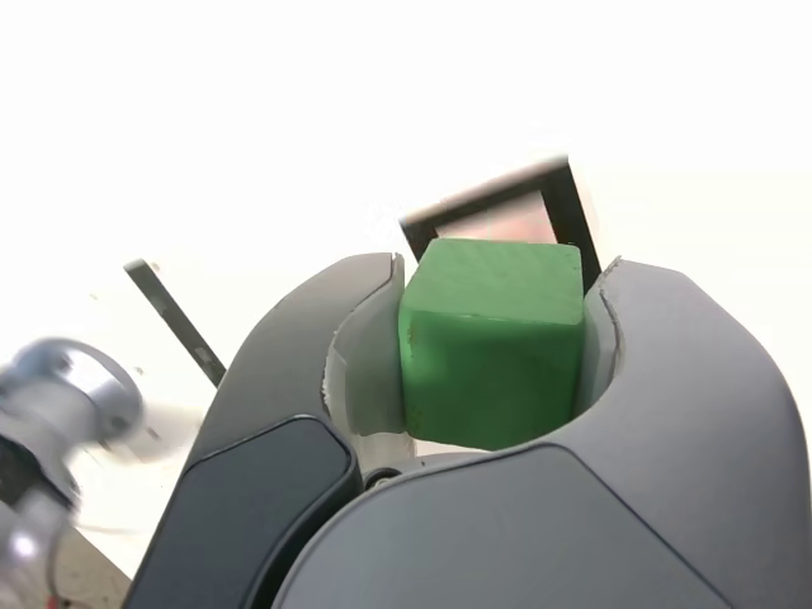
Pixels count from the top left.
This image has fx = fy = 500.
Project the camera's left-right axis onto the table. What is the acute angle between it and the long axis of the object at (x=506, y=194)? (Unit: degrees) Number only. 24
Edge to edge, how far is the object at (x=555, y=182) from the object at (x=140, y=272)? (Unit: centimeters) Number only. 17.2
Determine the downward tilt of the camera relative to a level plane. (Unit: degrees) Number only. 58
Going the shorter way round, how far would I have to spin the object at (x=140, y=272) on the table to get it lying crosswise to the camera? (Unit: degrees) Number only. 64
